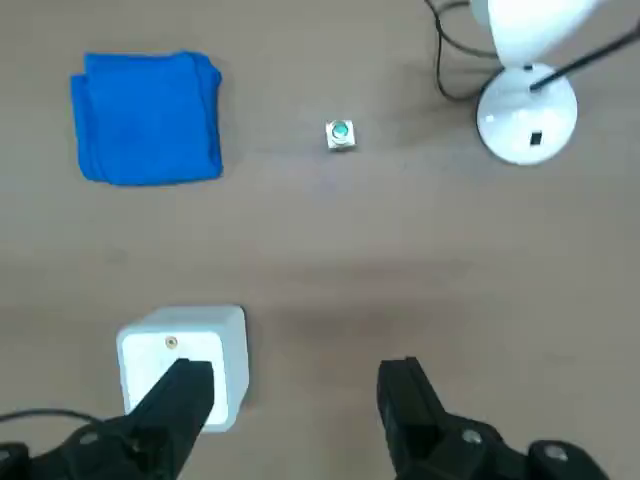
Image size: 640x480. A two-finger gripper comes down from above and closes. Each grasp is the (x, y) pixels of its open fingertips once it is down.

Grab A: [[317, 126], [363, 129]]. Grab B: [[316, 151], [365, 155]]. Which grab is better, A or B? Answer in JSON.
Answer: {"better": "A", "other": "slips"}

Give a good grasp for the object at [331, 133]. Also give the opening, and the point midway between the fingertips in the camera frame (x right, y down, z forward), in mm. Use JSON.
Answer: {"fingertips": [[320, 137], [360, 133]], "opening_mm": 56, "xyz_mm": [24, -149, 531]}

